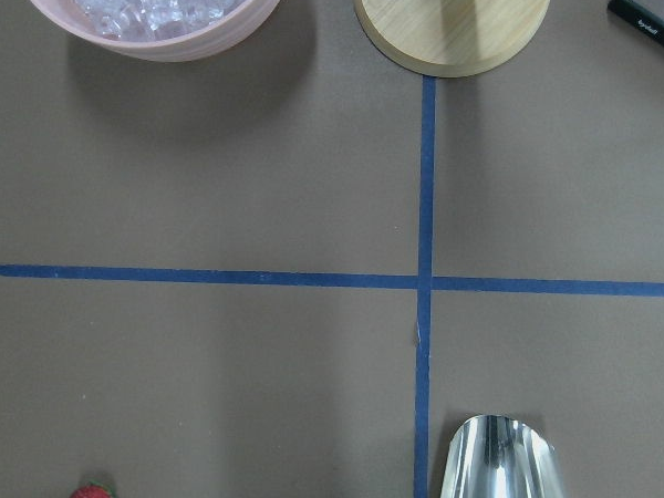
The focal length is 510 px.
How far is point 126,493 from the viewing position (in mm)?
392

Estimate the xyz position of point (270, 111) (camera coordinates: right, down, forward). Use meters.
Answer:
(-0.048, -0.108, 0.400)

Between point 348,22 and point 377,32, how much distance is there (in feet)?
0.100

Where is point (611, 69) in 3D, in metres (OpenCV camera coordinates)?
(0.210, -0.135, 0.381)

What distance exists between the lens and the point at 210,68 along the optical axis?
15.98 inches

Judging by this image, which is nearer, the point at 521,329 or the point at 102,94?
the point at 521,329

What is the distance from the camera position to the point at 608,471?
1.196 feet

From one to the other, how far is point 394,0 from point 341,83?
72 mm

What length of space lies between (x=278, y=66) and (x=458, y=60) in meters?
0.139

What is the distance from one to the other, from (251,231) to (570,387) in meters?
0.262

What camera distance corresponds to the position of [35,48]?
0.419 metres

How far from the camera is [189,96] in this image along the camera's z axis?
0.406 meters

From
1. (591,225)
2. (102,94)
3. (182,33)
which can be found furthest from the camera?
(102,94)

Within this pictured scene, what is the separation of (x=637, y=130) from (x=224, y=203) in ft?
1.038

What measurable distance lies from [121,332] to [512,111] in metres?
0.345

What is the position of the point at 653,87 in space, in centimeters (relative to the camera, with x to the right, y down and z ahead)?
(24.0, -12.0, 37.7)

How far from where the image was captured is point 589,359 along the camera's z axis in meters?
0.370

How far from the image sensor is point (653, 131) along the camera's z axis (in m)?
0.376

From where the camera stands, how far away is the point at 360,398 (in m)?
0.382

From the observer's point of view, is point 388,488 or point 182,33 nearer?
point 182,33

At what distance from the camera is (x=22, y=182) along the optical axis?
1.357 feet

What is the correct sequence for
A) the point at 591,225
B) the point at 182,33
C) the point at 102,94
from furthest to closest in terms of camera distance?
the point at 102,94 → the point at 591,225 → the point at 182,33
